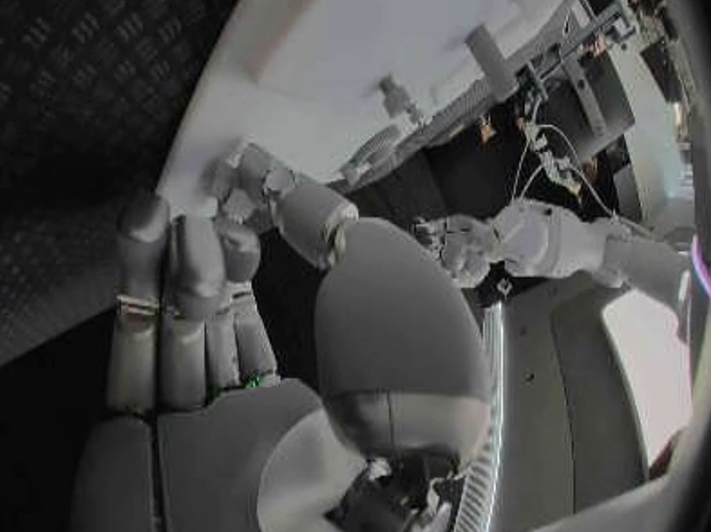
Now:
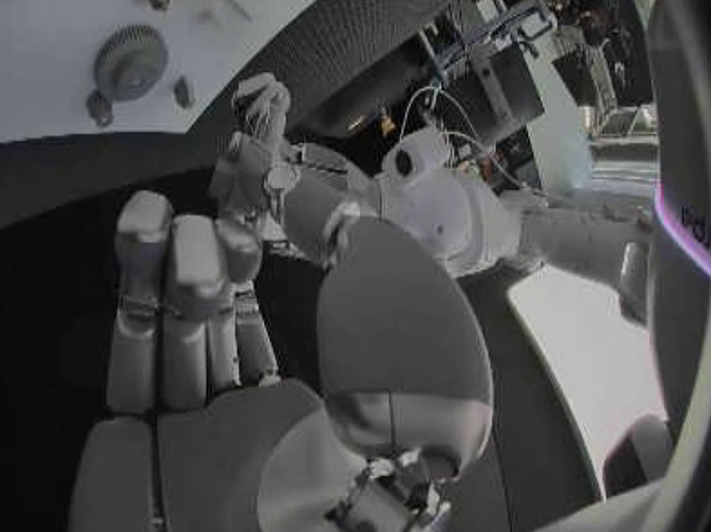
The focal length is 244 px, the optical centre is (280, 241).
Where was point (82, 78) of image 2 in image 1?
[349, 156]
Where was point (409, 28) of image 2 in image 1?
[519, 67]
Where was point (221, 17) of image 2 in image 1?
[425, 111]
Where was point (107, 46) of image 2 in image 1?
[373, 139]
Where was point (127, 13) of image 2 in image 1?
[392, 122]
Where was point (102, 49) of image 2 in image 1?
[368, 140]
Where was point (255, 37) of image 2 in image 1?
[432, 113]
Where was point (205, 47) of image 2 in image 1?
[407, 127]
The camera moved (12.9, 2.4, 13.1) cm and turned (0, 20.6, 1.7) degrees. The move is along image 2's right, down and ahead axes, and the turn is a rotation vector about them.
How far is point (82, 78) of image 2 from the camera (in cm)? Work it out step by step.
Match in image 1: (349, 156)
Lens distortion: too large to triangulate
Estimated depth ≈ 13.2 cm
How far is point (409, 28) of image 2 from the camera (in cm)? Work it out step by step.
Match in image 1: (519, 67)
Lens distortion: too large to triangulate
Estimated depth ≈ 43.5 cm
